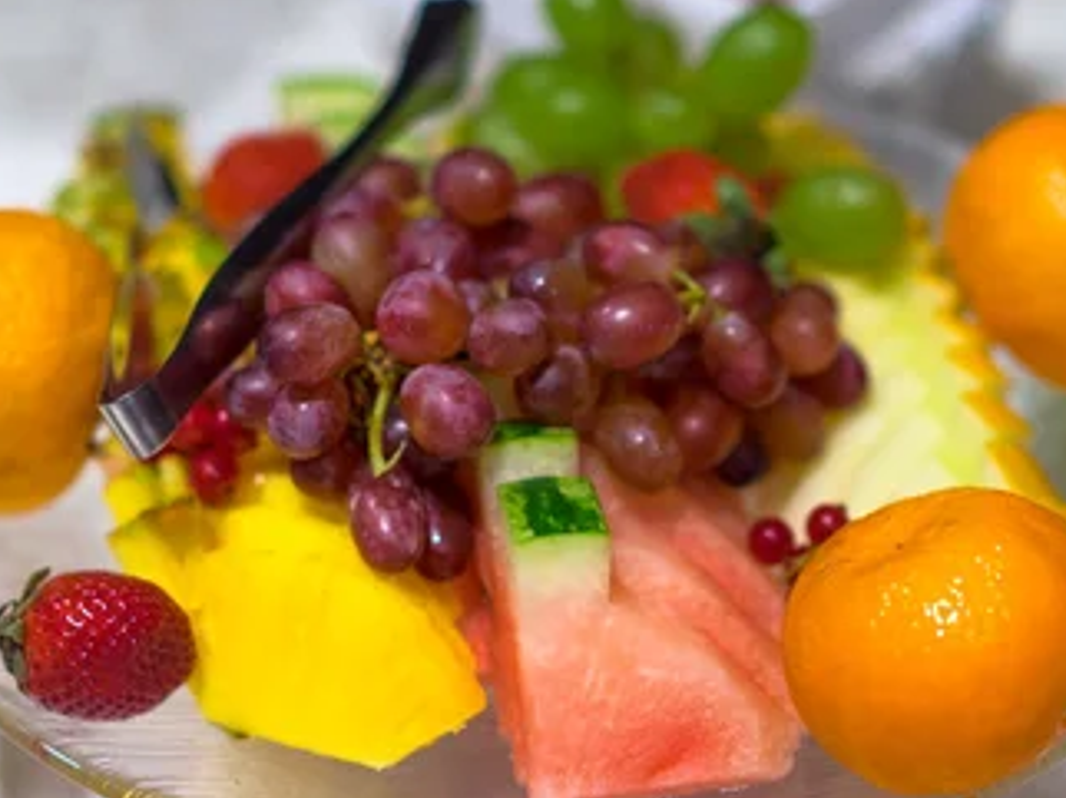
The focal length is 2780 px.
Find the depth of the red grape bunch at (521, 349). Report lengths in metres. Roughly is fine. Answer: About 0.60 m
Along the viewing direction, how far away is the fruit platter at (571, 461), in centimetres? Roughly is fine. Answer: About 60 cm
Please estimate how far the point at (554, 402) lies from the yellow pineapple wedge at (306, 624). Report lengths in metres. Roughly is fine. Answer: About 0.07 m
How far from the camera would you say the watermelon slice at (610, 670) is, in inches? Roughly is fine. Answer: About 23 in
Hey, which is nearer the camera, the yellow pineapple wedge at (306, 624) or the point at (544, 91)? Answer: The yellow pineapple wedge at (306, 624)
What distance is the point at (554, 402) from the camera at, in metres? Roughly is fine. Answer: About 0.61 m
